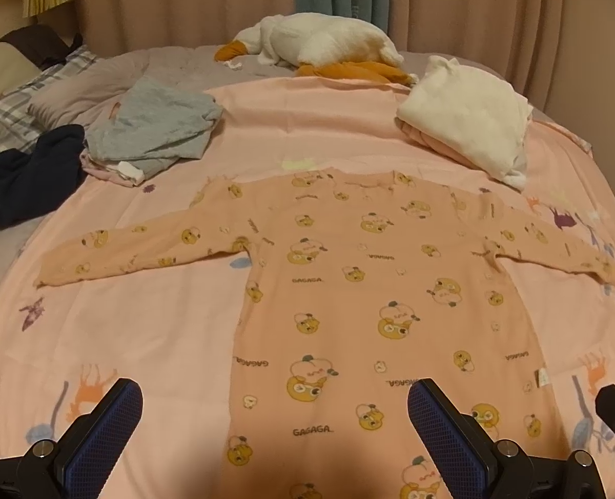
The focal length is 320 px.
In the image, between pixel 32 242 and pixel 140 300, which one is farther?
pixel 32 242

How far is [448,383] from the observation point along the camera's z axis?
0.889 ft

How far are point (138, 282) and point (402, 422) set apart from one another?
13.37 inches

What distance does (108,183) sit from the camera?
0.530m

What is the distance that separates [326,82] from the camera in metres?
0.646

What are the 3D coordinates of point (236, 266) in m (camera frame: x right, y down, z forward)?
(-0.087, 0.020, 0.380)

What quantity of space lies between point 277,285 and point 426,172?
1.223 feet

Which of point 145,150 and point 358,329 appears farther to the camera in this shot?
point 145,150

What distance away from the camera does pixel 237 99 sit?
63.9 cm

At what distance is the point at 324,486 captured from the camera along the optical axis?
200mm

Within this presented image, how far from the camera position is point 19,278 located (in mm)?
348

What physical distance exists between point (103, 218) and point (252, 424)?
0.418m

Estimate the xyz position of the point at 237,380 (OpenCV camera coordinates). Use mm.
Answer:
(-63, 120, 267)

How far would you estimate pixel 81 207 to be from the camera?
1.573 ft

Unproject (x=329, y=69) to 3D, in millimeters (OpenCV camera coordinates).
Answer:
(60, -429, 662)

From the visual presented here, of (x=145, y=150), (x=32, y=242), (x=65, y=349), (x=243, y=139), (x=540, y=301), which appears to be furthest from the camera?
(x=243, y=139)

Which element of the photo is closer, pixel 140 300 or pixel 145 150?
pixel 140 300

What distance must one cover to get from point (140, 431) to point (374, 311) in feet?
0.875

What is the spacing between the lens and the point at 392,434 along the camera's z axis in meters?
0.235

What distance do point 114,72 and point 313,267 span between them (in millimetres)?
986

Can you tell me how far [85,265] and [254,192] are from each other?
27.6cm

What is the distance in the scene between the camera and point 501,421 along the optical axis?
0.778ft

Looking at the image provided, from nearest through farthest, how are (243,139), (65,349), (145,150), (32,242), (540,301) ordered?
(65,349) → (540,301) → (32,242) → (145,150) → (243,139)
